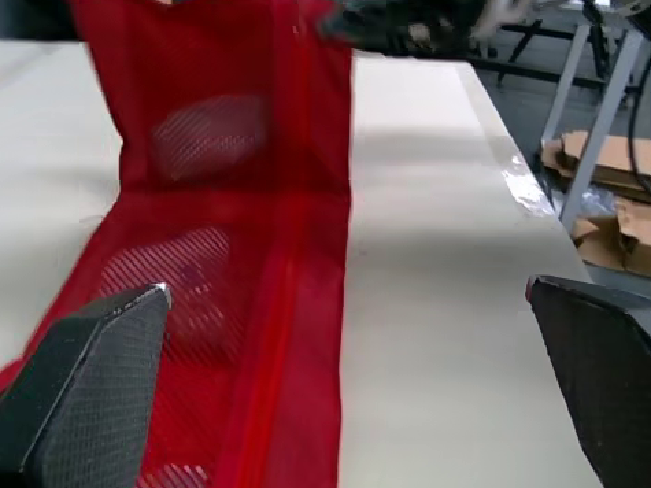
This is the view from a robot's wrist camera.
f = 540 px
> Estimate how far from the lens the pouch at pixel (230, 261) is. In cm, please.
33.6
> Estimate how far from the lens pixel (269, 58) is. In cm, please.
34.5
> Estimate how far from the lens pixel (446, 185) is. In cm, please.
46.1
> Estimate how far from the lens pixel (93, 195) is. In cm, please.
41.9
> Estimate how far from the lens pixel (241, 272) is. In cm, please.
32.8
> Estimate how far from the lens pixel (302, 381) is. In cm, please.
26.7
